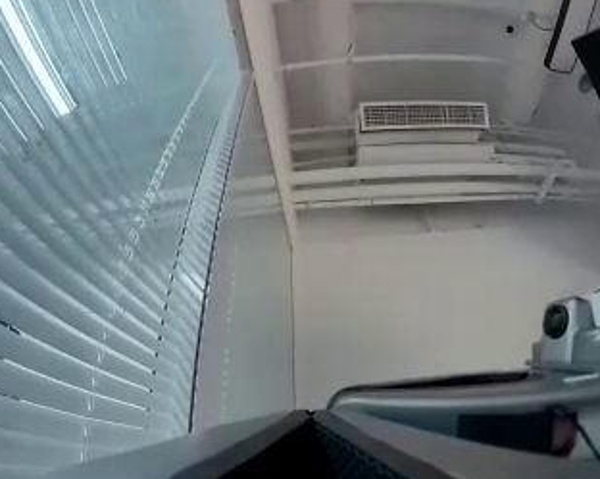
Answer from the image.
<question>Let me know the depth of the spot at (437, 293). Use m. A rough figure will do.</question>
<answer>1.8m</answer>
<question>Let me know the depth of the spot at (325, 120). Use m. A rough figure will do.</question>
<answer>2.1m</answer>
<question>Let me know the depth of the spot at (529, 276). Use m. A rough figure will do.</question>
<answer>1.8m</answer>
